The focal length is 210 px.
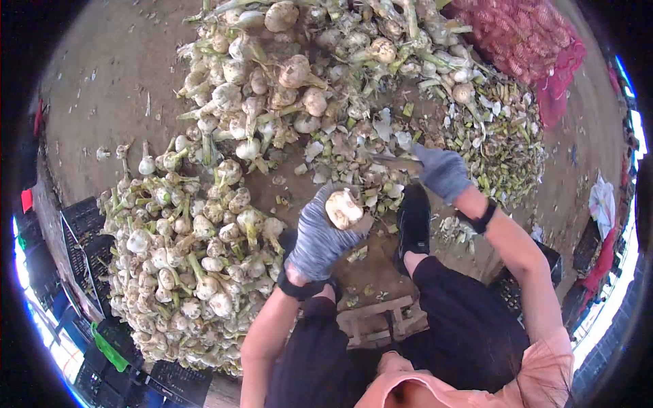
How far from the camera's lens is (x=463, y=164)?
0.326 m

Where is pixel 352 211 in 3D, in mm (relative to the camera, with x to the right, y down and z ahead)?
(22, 5, 257)

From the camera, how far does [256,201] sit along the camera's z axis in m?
0.493

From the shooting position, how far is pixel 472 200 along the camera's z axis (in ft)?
1.010

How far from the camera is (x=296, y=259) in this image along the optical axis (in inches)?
11.04

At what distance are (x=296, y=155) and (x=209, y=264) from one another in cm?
32.5

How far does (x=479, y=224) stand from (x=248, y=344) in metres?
0.444

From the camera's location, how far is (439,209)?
0.535 meters

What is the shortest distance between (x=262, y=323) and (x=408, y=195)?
1.375 ft

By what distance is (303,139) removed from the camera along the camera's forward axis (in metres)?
0.451

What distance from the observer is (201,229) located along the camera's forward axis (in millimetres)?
414

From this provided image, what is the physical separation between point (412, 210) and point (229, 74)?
50.9 centimetres

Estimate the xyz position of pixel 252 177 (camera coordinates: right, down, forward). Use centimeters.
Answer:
(-19.9, -7.3, 47.9)

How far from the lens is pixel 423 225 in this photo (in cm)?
48.4

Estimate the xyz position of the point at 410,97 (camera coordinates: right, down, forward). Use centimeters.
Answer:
(18.8, -27.2, 44.1)

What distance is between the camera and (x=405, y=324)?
1.922ft
